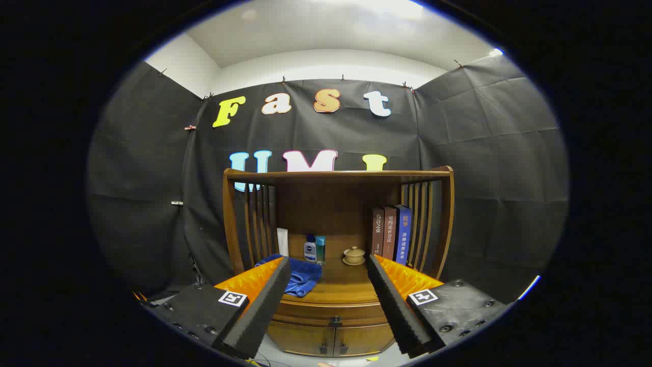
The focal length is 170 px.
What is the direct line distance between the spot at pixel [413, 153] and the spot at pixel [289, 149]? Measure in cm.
90.2 centimeters or so.
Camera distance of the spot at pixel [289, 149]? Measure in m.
1.082 meters, roughly.
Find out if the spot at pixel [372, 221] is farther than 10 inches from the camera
Yes
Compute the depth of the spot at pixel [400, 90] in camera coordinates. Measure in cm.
I'd estimate 118.3 centimeters.
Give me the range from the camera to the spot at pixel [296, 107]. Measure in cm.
The depth is 110.9 centimeters.
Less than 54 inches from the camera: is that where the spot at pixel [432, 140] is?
Yes
